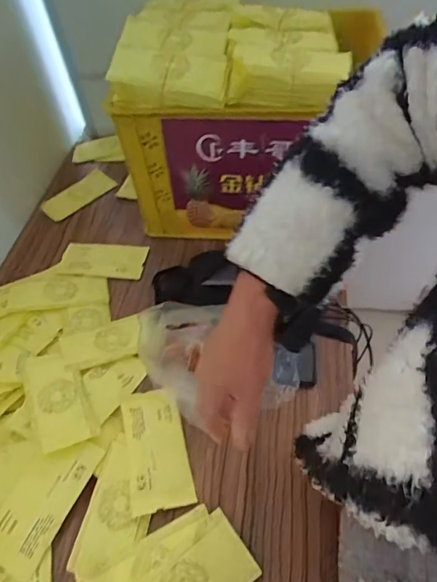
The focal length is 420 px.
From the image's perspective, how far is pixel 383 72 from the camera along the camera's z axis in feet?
0.969

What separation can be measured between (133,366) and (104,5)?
0.780 meters

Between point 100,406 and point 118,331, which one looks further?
point 118,331

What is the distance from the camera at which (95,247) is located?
880 mm

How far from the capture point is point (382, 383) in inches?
10.05

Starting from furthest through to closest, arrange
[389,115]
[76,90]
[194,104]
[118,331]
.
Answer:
[76,90]
[118,331]
[194,104]
[389,115]

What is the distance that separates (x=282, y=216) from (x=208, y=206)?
0.496 m

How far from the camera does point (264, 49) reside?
0.648m

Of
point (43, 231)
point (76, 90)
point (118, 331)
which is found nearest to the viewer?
point (118, 331)

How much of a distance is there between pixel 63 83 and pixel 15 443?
87.5cm

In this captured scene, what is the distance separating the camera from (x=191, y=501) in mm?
565

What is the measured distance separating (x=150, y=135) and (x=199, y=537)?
61.2 centimetres

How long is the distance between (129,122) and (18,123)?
0.553 meters

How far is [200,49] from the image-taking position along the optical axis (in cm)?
64.6

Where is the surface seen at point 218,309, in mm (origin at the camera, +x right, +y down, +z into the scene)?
(0, 27, 621)

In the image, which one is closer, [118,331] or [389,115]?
[389,115]

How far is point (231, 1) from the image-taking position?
760 millimetres

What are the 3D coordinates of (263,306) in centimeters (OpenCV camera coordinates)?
(3.6, 1.2, 33.2)

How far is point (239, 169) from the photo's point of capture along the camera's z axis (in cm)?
72.7

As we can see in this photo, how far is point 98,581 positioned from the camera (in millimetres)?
505

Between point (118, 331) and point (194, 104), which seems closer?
point (194, 104)

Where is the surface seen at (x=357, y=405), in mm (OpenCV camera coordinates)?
(97, 81, 293)

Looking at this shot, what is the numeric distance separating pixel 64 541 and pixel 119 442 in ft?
0.447
